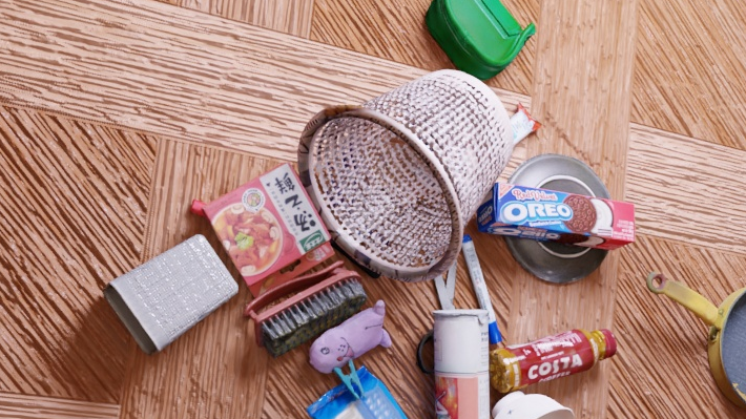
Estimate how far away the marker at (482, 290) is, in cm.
125.0
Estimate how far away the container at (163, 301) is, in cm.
106.8
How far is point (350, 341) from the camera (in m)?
1.139
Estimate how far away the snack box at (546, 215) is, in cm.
125.1
